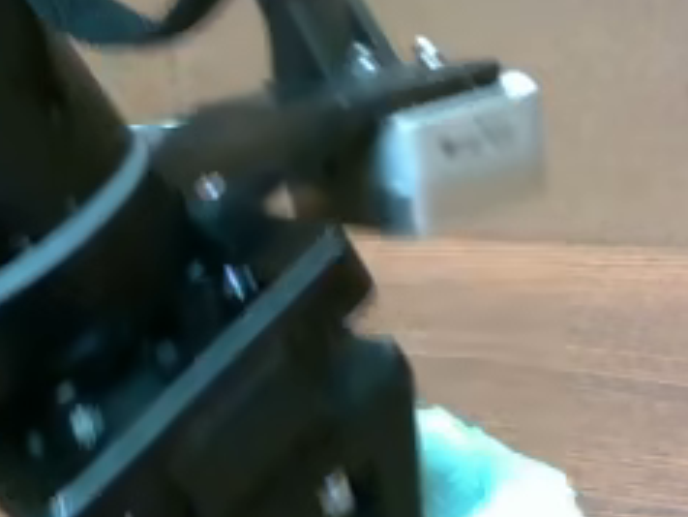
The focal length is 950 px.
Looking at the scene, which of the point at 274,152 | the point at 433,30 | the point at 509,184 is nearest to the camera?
the point at 274,152

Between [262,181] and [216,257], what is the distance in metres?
0.017

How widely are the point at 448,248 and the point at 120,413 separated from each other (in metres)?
0.501

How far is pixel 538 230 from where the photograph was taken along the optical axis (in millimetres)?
632

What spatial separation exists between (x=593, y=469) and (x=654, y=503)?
0.097ft

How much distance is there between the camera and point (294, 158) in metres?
0.170

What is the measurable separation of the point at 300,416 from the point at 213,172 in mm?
46

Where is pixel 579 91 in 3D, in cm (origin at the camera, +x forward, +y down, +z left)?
(58.9, -9.9, -13.5)

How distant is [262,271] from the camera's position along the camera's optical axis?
0.151 meters

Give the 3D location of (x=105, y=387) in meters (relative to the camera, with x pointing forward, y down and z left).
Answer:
(0.146, 0.021, 0.038)

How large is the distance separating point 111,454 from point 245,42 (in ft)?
1.724

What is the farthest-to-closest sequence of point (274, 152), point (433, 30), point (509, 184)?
point (433, 30), point (509, 184), point (274, 152)

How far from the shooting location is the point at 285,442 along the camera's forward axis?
0.145 metres

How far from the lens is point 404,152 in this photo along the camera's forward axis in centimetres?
17.6

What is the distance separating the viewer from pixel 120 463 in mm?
127

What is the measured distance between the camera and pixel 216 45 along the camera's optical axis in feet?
2.066

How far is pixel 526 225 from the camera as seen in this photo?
631mm

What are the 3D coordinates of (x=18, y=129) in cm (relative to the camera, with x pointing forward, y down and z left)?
(13.3, -1.9, 4.8)

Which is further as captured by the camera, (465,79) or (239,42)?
(239,42)

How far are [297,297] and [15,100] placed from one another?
51mm

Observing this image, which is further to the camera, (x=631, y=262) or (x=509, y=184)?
(x=631, y=262)

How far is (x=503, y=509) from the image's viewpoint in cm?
21.1
